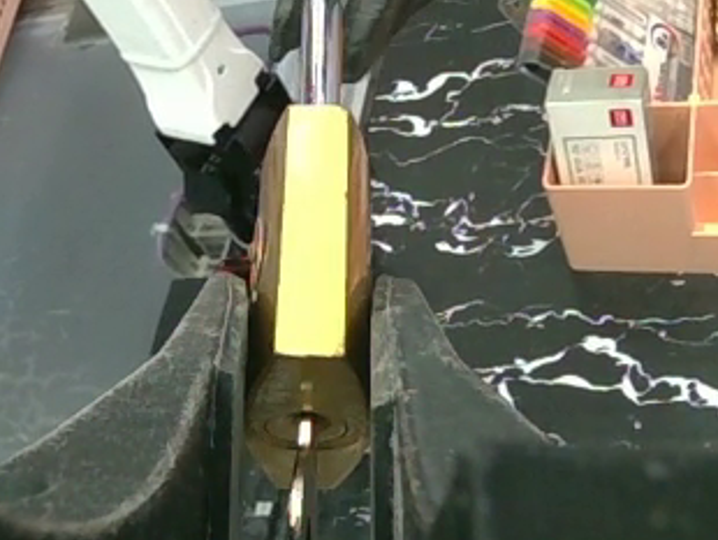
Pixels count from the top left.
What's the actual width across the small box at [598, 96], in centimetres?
approximately 5.3 cm
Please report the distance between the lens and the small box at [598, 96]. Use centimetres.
approximately 56.5 cm
